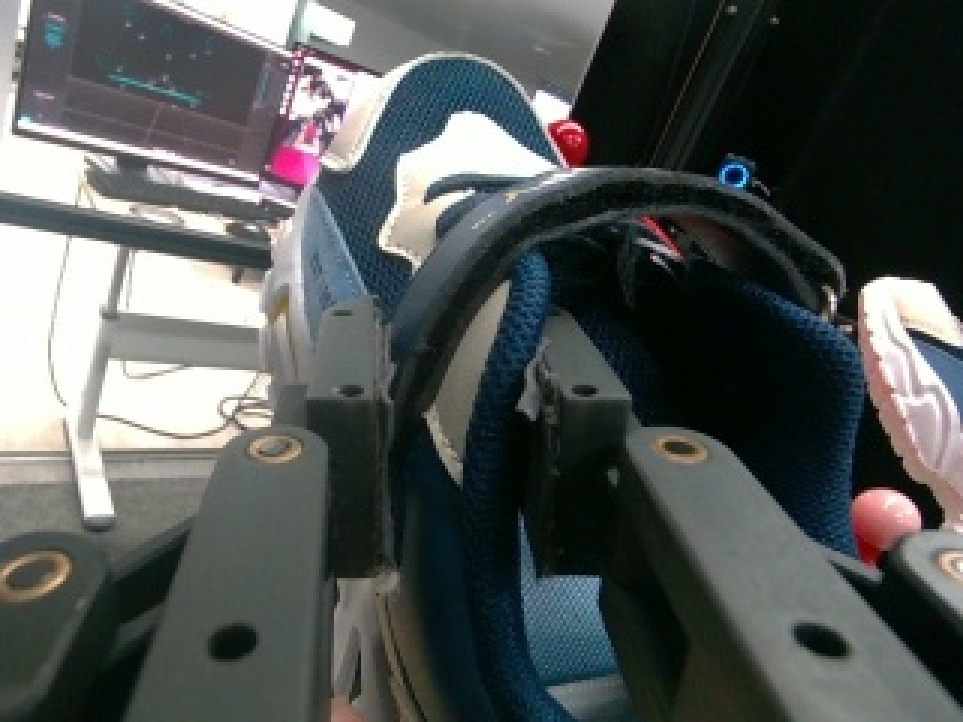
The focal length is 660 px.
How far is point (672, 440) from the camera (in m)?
0.076
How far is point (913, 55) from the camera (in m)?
1.239
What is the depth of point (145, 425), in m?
1.970
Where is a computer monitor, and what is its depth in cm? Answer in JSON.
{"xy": [148, 82], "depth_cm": 145.4}
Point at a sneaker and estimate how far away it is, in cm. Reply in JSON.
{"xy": [955, 401], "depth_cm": 34.7}
